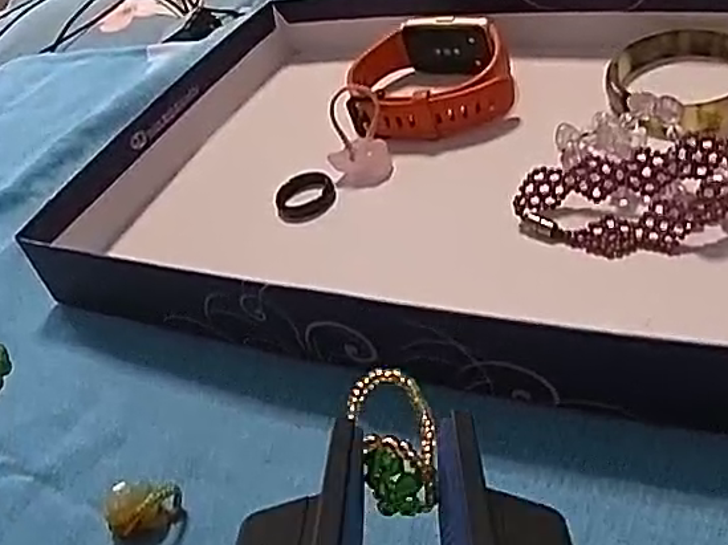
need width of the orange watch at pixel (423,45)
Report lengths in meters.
0.063 m wide.
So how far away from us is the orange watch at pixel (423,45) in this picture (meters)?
It's 0.341 m away.
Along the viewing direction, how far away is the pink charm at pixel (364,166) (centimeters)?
Estimated at 29.9 cm.
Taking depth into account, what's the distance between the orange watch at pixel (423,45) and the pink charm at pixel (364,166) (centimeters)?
~7.4 cm
